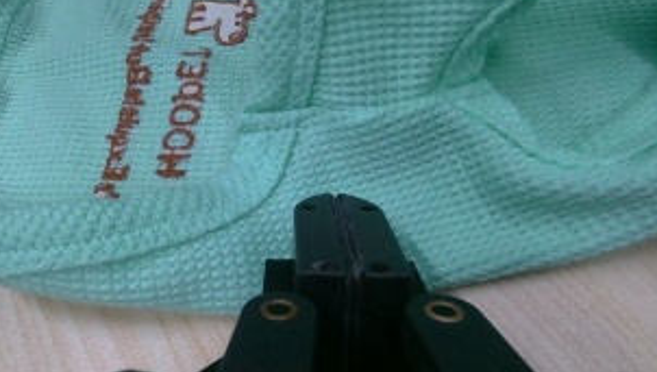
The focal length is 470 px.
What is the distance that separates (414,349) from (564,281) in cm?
6.2

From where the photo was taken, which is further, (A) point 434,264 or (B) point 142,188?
(B) point 142,188

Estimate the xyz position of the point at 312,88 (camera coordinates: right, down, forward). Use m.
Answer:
(-0.004, -0.022, 0.105)

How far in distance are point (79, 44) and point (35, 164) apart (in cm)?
4.7

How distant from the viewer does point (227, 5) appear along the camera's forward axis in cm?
15.7

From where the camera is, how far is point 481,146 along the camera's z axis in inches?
3.84

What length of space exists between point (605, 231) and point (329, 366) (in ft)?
0.20

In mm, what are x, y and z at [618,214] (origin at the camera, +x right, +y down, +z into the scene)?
(54, 5, 93)

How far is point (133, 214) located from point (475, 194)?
0.259ft

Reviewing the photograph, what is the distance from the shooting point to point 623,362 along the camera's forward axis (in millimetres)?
104

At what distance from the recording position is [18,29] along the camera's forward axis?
0.526 feet

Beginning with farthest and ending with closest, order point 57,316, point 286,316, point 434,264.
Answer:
point 57,316, point 434,264, point 286,316

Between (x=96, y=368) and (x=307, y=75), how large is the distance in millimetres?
85

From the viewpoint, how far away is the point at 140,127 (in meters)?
0.14

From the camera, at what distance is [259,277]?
0.310 ft

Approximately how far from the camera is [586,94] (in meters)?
0.11

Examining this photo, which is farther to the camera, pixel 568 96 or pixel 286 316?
pixel 568 96

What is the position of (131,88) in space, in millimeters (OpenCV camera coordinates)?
(-62, -31, 144)

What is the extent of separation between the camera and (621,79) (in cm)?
11.4

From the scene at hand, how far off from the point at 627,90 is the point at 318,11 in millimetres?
73

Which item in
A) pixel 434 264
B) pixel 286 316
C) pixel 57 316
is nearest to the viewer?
pixel 286 316

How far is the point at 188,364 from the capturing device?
0.11 meters

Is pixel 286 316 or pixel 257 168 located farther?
pixel 257 168
